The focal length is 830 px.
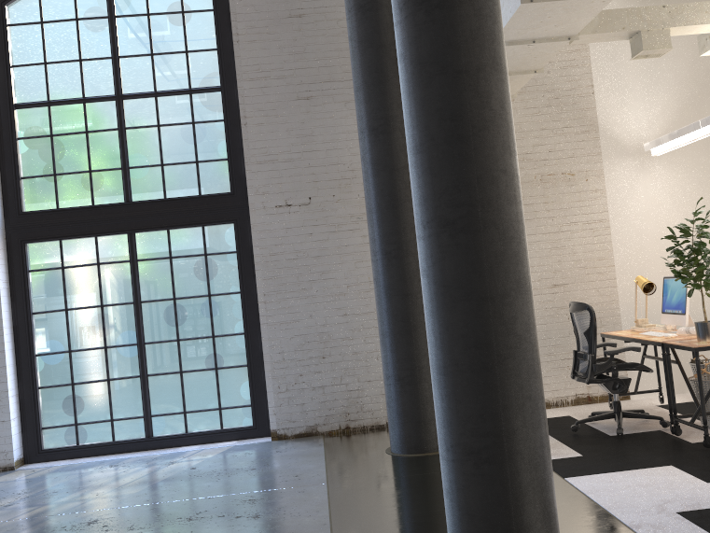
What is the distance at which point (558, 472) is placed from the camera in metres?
5.74

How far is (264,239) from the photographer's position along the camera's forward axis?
27.0 feet

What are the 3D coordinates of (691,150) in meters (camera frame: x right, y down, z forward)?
(3.47, -1.19, 8.47)

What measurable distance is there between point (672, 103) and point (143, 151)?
5475mm

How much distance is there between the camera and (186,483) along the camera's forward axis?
6629 mm

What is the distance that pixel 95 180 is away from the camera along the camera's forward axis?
8.46m

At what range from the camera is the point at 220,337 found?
334 inches

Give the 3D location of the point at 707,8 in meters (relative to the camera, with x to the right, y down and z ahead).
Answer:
(2.63, -1.92, 6.12)

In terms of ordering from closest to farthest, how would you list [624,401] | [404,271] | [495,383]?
[495,383] → [404,271] → [624,401]

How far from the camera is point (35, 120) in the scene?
8.45 meters

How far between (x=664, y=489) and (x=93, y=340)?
5673 millimetres

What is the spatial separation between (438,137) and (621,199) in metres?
5.17

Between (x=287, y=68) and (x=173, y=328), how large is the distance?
9.44 feet

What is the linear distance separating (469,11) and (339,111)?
4.57 meters

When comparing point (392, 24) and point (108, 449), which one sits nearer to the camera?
point (392, 24)

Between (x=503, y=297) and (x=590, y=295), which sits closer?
(x=503, y=297)

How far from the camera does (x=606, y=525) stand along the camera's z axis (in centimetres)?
450

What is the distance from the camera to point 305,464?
690cm

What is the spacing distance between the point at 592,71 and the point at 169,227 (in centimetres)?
462

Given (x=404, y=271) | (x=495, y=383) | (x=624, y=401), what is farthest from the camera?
(x=624, y=401)

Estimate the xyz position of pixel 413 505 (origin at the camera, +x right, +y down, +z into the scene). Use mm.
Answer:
(374, 1520, 5309)

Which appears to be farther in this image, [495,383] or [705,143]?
[705,143]

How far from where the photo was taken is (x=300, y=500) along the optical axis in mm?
5728
